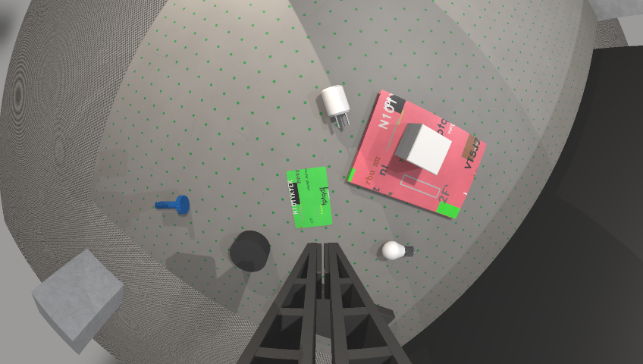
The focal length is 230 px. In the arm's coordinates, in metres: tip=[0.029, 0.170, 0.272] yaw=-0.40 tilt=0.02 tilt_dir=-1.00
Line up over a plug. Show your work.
Plug: at (336, 103)
Where the gripper would land: (319, 165)
Offset right in the picture ≈ 0.021 m
Offset up in the picture ≈ 0.079 m
Picture right, in the arm's axes = (cos(yaw), sin(yaw)) = (cos(-0.40), sin(-0.40)) = (0.921, -0.389)
Picture up, in the arm's axes = (-sin(yaw), cos(yaw)) = (0.389, 0.921)
Move = offset right × picture right + offset up × picture up = 0.021 × (0.921, -0.389) + 0.079 × (0.389, 0.921) = (0.050, 0.065) m
Goal = tip + move = (0.029, 0.170) + (0.050, 0.065) = (0.079, 0.235) m
Length of the move = √(0.050² + 0.065²) = 0.082 m
Lined up to begin with (within 0.02 m)? 0.082 ≥ 0.02, so no
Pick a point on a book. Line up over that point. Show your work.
Book: at (406, 176)
Where the gripper would land: (319, 165)
Offset right in the picture ≈ 0.119 m
Offset up in the picture ≈ -0.014 m
Picture right, in the arm's axes = (cos(yaw), sin(yaw)) = (cos(-0.40), sin(-0.40)) = (0.921, -0.389)
Picture up, in the arm's axes = (-sin(yaw), cos(yaw)) = (0.389, 0.921)
Move = offset right × picture right + offset up × picture up = 0.119 × (0.921, -0.389) + (-0.014) × (0.389, 0.921) = (0.104, -0.059) m
Goal = tip + move = (0.029, 0.170) + (0.104, -0.059) = (0.133, 0.111) m
Length of the move = √(0.104² + (-0.059)²) = 0.120 m
Lined up to begin with (within 0.02 m)? 0.120 ≥ 0.02, so no
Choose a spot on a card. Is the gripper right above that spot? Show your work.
Card: at (309, 197)
Where the gripper would land: (319, 165)
Offset right in the picture ≈ -0.015 m
Offset up in the picture ≈ -0.045 m
Picture right, in the arm's axes = (cos(yaw), sin(yaw)) = (cos(-0.40), sin(-0.40)) = (0.921, -0.389)
Picture up, in the arm's axes = (-sin(yaw), cos(yaw)) = (0.389, 0.921)
Move = offset right × picture right + offset up × picture up = -0.015 × (0.921, -0.389) + (-0.045) × (0.389, 0.921) = (-0.031, -0.036) m
Goal = tip + move = (0.029, 0.170) + (-0.031, -0.036) = (-0.002, 0.134) m
Length of the move = √((-0.031)² + (-0.036)²) = 0.048 m
Lined up (within 0.02 m)? 0.048 ≥ 0.02, so no
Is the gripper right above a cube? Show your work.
Cube: at (423, 147)
Where the gripper would land: (319, 165)
Offset right in the picture ≈ 0.119 m
Offset up in the picture ≈ 0.032 m
Picture right, in the arm's axes = (cos(yaw), sin(yaw)) = (cos(-0.40), sin(-0.40)) = (0.921, -0.389)
Picture up, in the arm's axes = (-sin(yaw), cos(yaw)) = (0.389, 0.921)
Move = offset right × picture right + offset up × picture up = 0.119 × (0.921, -0.389) + 0.032 × (0.389, 0.921) = (0.122, -0.017) m
Goal = tip + move = (0.029, 0.170) + (0.122, -0.017) = (0.151, 0.153) m
Length of the move = √(0.122² + (-0.017)²) = 0.123 m
Lined up (within 0.02 m)? 0.123 ≥ 0.02, so no
